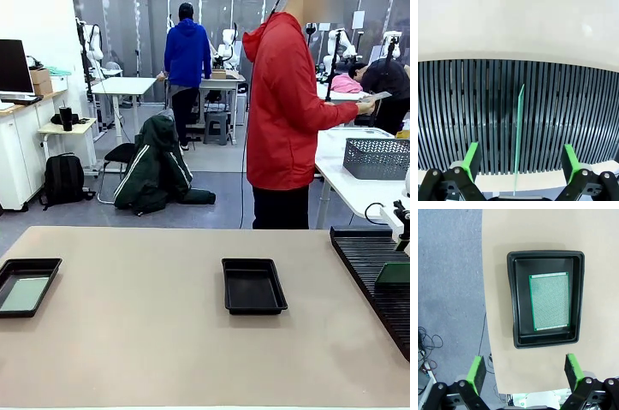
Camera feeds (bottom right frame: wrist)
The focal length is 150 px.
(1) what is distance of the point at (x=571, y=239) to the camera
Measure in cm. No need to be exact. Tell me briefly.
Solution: The distance between the lens and the point at (x=571, y=239) is 26cm.
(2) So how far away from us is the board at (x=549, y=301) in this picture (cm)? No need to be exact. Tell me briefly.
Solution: The estimated depth of the board at (x=549, y=301) from the camera is 30cm.
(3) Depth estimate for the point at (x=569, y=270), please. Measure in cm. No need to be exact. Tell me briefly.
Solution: The point at (x=569, y=270) appears at a camera distance of 28cm.
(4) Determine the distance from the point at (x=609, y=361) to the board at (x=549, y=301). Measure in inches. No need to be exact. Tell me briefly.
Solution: Measured in 3D, the distance from the point at (x=609, y=361) to the board at (x=549, y=301) is 11in.
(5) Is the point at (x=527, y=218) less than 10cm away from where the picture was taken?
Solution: No
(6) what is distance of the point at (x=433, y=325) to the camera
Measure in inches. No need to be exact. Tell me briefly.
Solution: Looking through the camera, the point at (x=433, y=325) is about 49in away.
